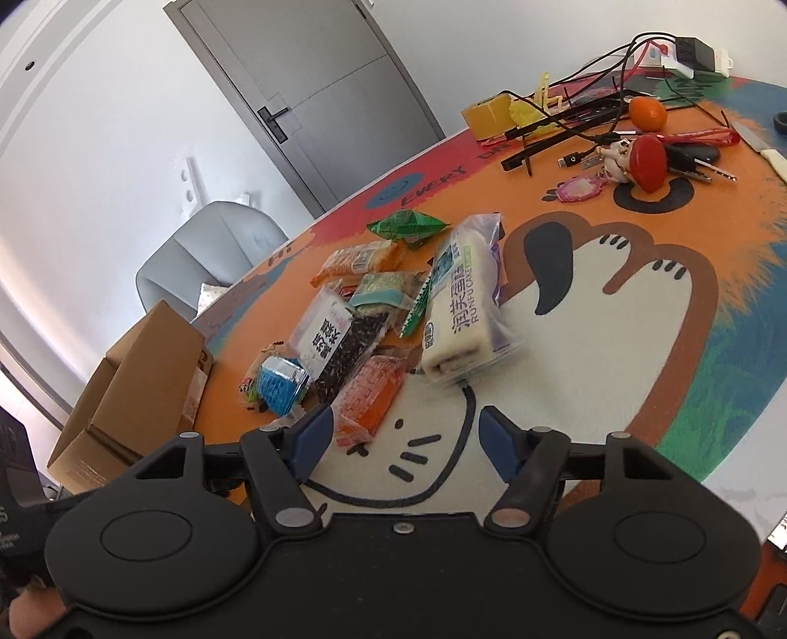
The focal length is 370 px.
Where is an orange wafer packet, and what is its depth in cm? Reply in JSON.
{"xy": [369, 398], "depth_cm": 19.6}
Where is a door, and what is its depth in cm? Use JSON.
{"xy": [315, 88], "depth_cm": 160.5}
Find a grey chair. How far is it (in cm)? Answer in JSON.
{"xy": [212, 245], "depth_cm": 97.6}
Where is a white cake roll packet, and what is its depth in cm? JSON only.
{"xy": [457, 314], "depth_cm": 18.3}
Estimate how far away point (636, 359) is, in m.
0.144
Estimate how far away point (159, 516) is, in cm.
4.7
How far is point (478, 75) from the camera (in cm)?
109.8
